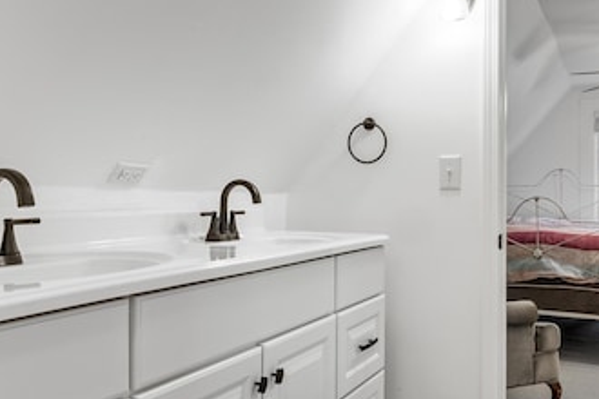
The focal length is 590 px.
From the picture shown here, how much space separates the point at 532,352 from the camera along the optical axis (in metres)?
2.48

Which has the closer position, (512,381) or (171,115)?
(171,115)

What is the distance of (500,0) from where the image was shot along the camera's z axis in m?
2.05

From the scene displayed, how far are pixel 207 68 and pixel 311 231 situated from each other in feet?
3.21

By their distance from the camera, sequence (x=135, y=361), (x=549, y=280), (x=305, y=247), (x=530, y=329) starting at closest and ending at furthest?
(x=135, y=361)
(x=305, y=247)
(x=530, y=329)
(x=549, y=280)

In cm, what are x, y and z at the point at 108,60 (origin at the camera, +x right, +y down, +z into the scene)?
(-46, -34, 144)

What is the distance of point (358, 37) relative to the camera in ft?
6.75

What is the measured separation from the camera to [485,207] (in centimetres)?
208

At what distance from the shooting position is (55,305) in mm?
939

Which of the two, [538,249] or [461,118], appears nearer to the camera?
[461,118]

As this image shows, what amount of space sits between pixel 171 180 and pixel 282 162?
530 mm

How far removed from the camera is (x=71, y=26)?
4.31ft

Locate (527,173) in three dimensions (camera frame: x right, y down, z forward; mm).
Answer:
(2415, -283, 6054)

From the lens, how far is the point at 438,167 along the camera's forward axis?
85.6 inches

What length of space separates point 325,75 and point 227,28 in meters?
0.56

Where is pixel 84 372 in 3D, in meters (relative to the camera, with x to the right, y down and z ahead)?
(-0.35, 0.28, 1.00)

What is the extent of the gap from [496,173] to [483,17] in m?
0.57

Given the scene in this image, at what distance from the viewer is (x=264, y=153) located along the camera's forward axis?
2.22 metres

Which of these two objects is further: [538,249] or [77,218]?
[538,249]

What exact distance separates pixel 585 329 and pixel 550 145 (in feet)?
7.47

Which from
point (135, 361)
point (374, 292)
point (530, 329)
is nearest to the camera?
point (135, 361)

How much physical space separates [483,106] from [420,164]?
1.06 ft

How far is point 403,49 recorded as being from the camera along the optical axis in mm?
2233
